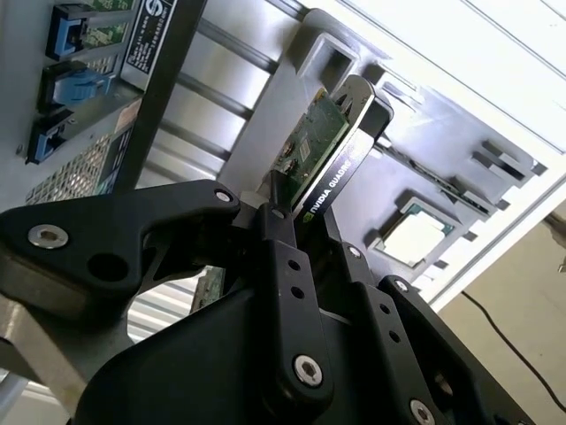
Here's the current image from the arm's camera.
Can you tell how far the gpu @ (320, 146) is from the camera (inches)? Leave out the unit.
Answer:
5.2
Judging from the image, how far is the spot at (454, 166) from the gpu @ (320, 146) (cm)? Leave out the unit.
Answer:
19.5
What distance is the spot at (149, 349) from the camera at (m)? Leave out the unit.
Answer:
0.060
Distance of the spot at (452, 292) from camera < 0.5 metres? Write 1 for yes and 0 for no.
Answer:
1
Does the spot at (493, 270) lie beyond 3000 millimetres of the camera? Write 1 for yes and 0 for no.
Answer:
0
